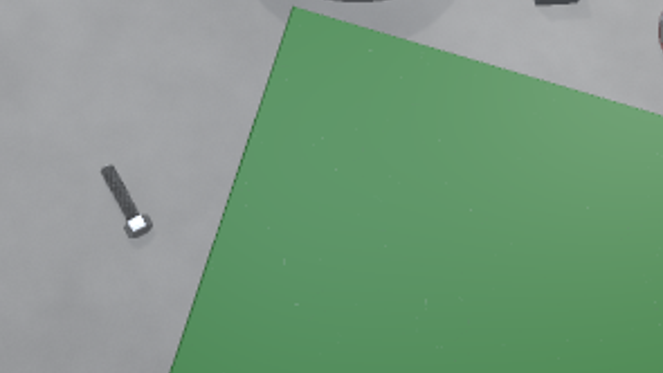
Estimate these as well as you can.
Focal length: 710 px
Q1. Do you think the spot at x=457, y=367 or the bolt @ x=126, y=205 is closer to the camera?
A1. The spot at x=457, y=367.

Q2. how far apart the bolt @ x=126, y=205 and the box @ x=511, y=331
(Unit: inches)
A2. Approx. 6 in.

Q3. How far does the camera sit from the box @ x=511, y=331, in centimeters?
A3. Approx. 25 cm.

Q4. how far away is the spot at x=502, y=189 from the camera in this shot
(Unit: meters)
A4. Approx. 0.26 m.

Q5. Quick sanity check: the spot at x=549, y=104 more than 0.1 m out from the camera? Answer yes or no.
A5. Yes.

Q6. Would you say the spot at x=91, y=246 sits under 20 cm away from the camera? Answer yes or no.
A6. No.

